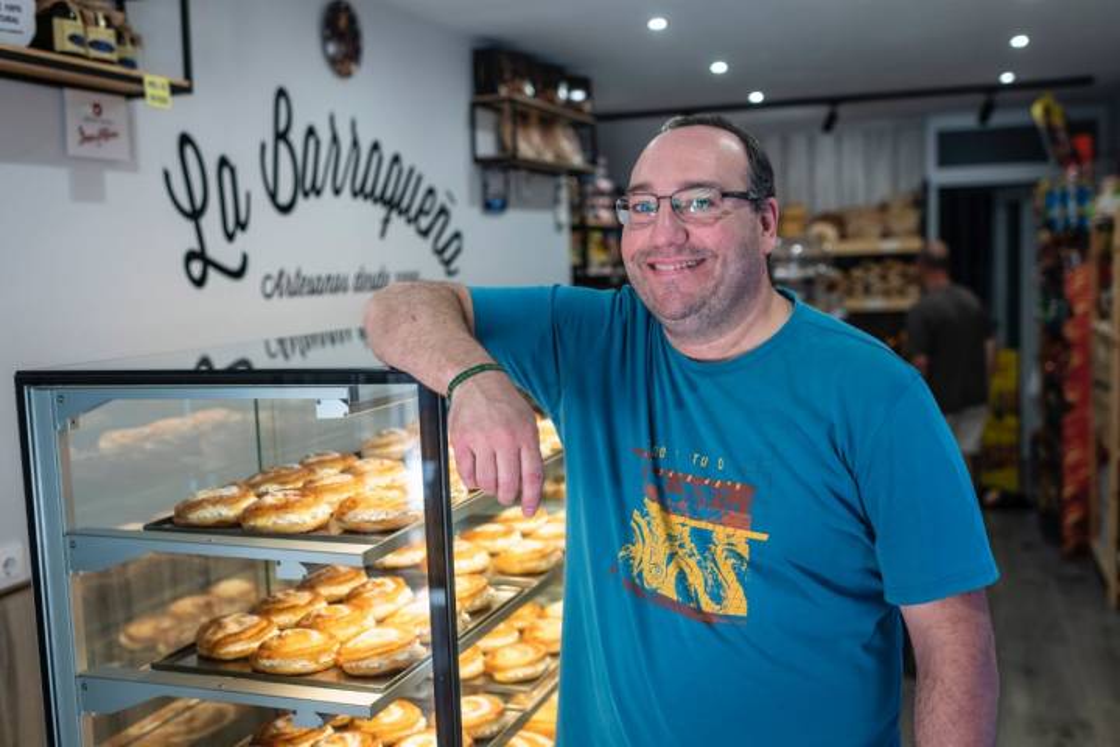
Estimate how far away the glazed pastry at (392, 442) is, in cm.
206.4
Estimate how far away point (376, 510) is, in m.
1.967
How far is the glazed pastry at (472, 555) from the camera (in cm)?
252.0
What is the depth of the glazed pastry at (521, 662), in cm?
260.0
